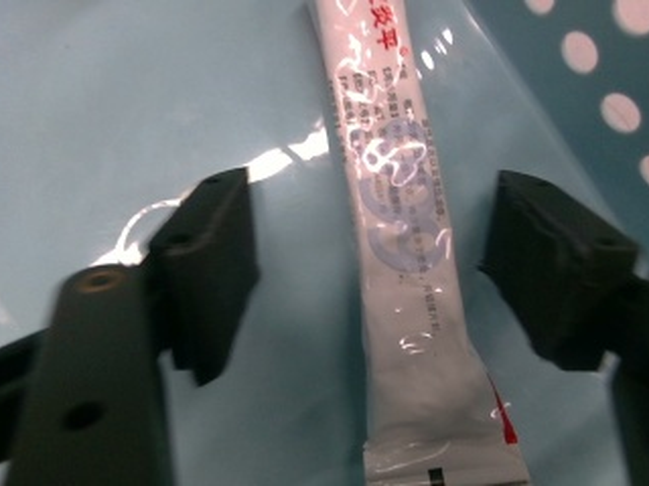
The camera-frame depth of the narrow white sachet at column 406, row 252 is 3.5 inches.
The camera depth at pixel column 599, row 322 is 2.9 inches.
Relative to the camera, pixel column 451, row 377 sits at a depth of 3.5 inches.
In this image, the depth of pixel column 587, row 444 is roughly 4.1 inches.
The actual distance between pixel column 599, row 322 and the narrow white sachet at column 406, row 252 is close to 1.4 inches.
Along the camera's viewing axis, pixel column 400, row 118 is 3.5 inches out.
